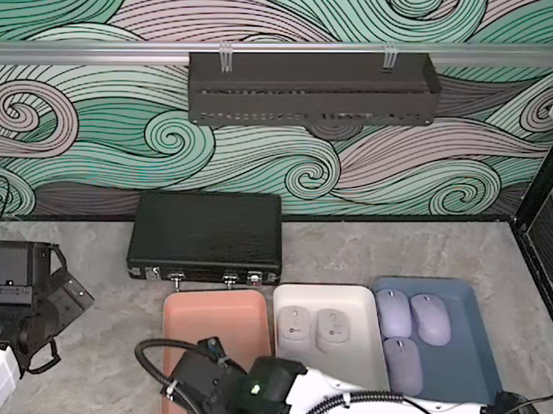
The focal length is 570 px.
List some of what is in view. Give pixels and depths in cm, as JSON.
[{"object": "black case", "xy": [241, 234], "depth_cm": 115.1}]
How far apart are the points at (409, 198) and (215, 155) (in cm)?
43.7
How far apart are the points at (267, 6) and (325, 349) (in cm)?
58.3
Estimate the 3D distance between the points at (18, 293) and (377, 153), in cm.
80.8
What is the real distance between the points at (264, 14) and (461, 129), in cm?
46.1
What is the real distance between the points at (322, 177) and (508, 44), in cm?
41.4
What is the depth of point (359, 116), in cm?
92.3
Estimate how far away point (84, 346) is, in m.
1.036
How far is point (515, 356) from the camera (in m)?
1.024
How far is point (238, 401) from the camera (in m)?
0.572
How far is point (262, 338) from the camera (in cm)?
102.0
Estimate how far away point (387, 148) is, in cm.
116.3
